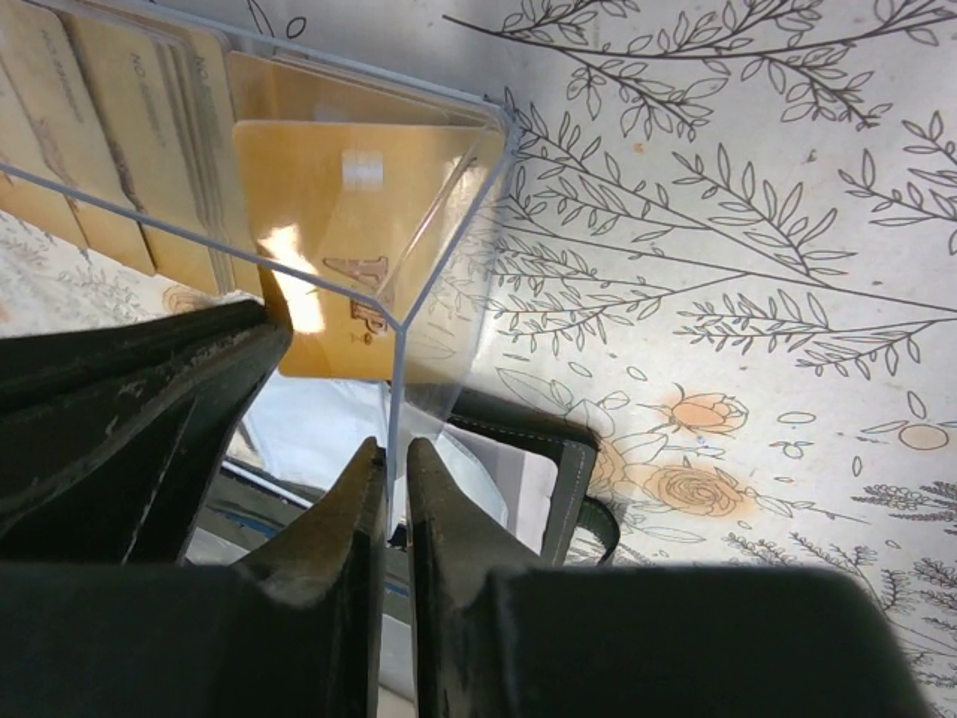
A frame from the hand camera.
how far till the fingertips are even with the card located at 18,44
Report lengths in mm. 88 mm
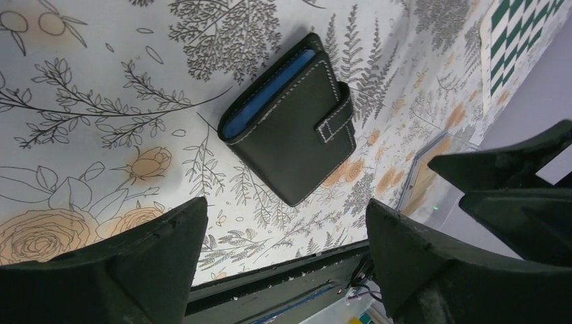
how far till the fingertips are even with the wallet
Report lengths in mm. 40 mm
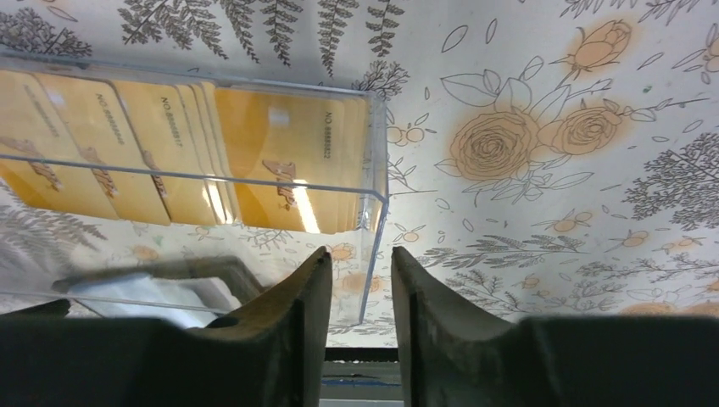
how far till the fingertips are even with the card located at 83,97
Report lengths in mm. 51 mm
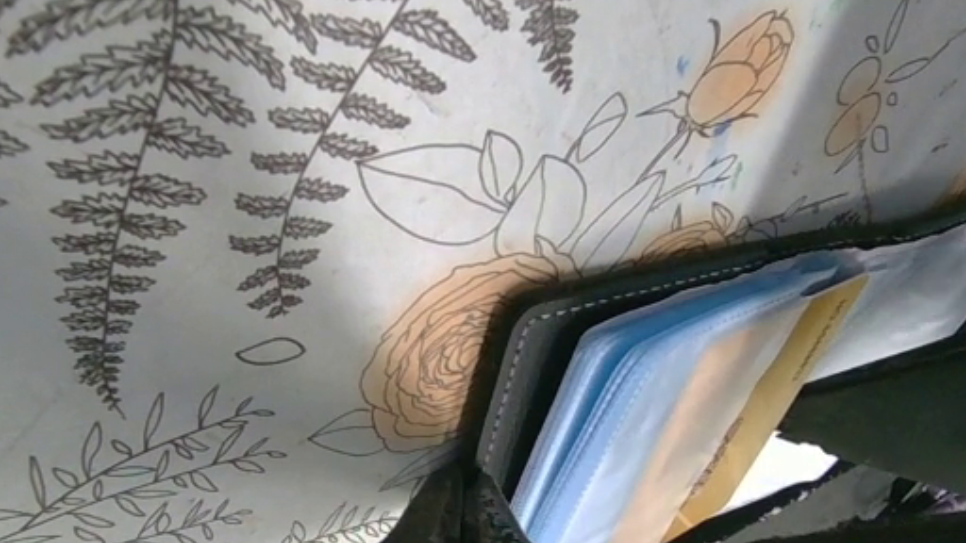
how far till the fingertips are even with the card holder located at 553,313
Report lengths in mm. 8 mm
